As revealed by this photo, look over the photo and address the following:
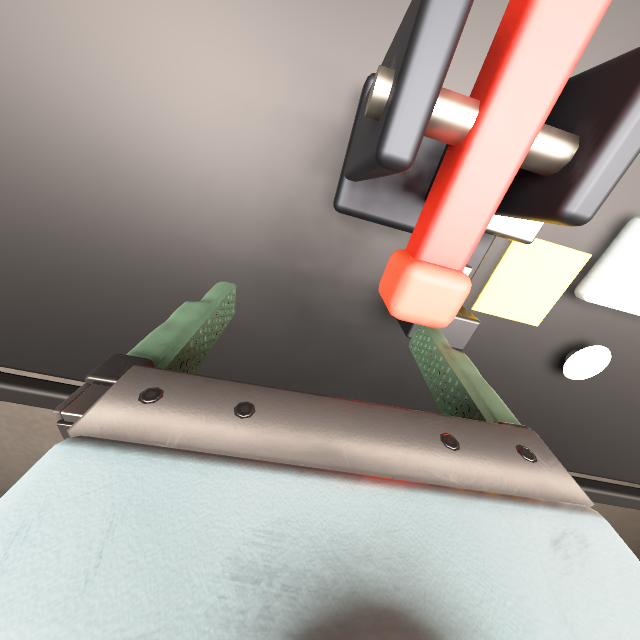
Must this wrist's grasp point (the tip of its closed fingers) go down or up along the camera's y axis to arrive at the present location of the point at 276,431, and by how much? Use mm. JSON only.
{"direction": "down", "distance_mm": 27}

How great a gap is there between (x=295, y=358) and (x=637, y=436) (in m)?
0.62

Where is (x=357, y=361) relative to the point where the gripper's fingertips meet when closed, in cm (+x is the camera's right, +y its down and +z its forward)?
(5.1, 6.4, 21.9)

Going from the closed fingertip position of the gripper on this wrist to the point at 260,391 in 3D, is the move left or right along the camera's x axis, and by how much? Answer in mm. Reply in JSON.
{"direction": "left", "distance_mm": 20}

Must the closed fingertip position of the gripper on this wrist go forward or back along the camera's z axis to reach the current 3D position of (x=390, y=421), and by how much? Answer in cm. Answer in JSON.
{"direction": "back", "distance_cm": 9.0}

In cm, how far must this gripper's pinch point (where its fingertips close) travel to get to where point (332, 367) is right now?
23.7

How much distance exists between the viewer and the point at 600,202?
0.10 metres

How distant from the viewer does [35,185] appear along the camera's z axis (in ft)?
0.87

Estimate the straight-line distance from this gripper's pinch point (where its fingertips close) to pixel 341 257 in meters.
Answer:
0.17

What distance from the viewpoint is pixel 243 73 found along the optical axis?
0.22m

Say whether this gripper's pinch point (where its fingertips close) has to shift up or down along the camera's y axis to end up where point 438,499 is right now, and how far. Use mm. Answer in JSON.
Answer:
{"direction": "down", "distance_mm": 37}

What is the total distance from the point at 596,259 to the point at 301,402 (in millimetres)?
420

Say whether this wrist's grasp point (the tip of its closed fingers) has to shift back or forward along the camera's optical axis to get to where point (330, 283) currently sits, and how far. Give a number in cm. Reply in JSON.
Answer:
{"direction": "forward", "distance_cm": 16.2}

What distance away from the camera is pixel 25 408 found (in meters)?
1.52

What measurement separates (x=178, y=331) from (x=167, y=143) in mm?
256

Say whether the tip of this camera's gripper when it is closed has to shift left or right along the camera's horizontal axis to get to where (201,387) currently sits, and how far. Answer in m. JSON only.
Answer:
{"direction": "left", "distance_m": 0.033}

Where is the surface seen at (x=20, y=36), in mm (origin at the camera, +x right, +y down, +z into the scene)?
(-257, -243, 213)

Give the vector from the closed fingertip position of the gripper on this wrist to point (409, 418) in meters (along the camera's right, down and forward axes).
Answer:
(0.019, 0.028, -0.087)

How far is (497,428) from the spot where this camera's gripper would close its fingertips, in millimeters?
100

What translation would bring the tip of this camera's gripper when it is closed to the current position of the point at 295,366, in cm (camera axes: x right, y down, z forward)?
(-4.2, 7.3, 22.4)
